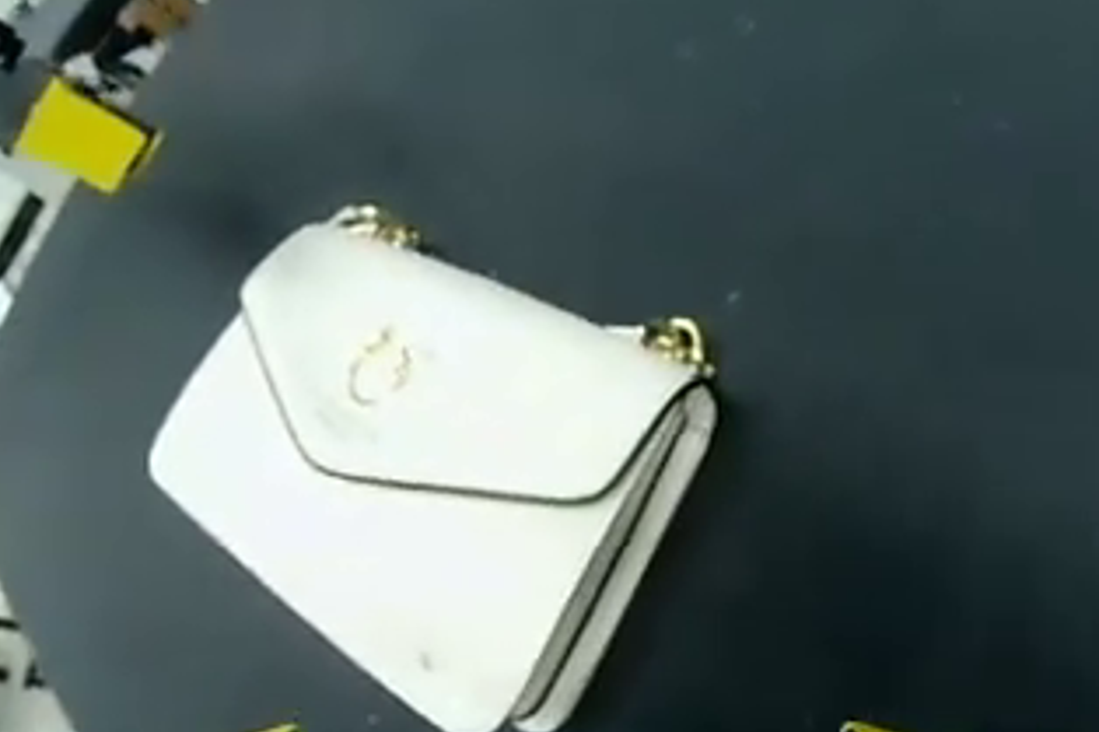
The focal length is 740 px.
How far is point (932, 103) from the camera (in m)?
0.26
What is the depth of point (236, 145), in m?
0.45
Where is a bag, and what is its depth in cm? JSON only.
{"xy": [442, 460], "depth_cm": 23.1}
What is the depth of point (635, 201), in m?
0.30
